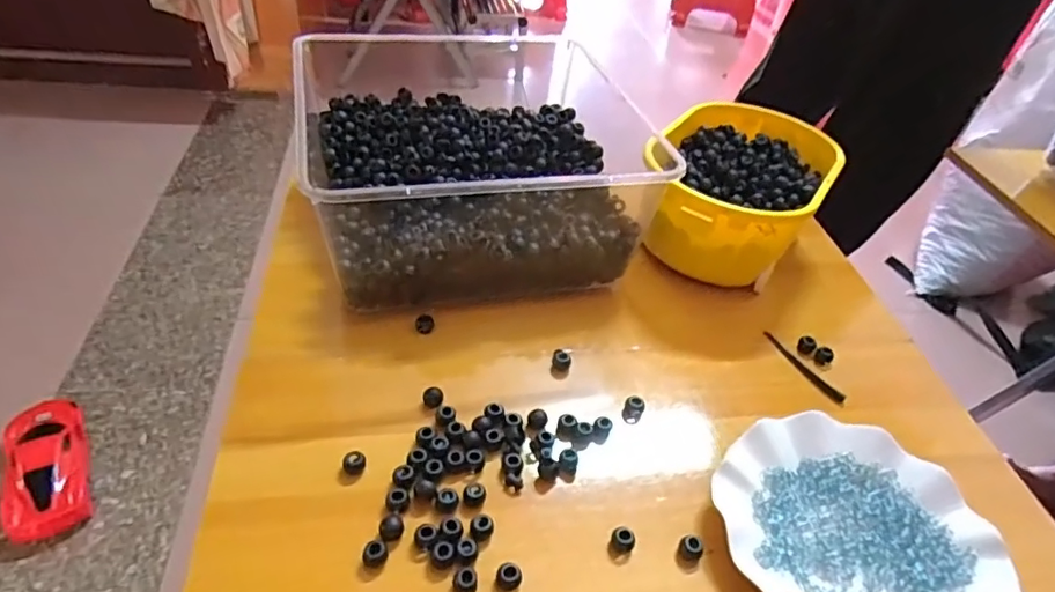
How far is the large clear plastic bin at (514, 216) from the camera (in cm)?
61.1
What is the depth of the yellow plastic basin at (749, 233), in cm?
67.1
